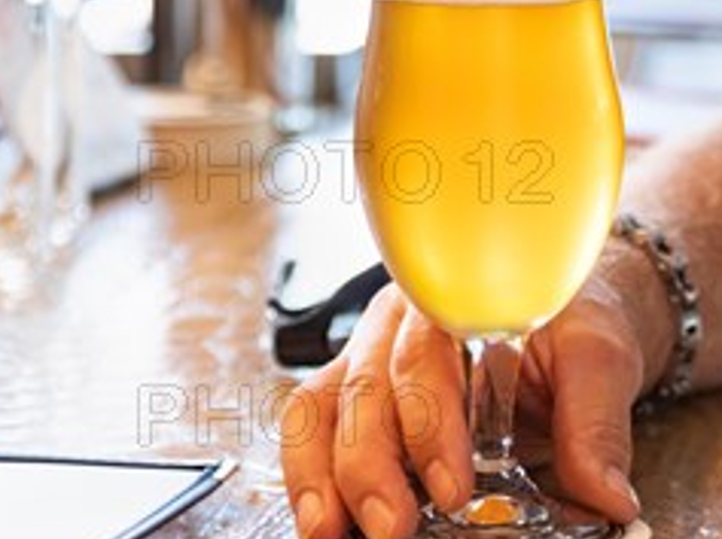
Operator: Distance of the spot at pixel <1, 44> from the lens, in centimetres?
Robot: 170.0 cm
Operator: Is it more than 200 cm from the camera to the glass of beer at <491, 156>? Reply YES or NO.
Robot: NO
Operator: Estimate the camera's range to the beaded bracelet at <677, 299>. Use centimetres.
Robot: 144.3 cm
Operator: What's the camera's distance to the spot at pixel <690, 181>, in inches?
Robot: 61.4 in
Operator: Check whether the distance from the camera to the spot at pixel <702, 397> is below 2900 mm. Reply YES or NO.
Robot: YES
